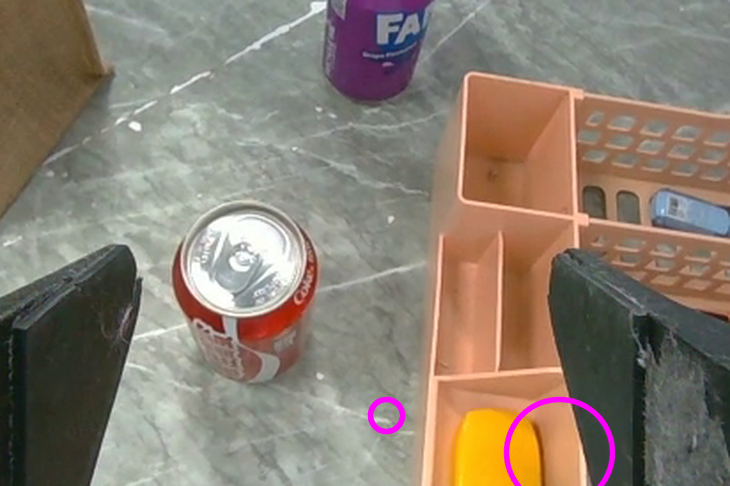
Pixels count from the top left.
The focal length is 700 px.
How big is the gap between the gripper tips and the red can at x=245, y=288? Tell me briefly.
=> Measured from the fingertips, the red can at x=245, y=288 is 15.9 centimeters away.
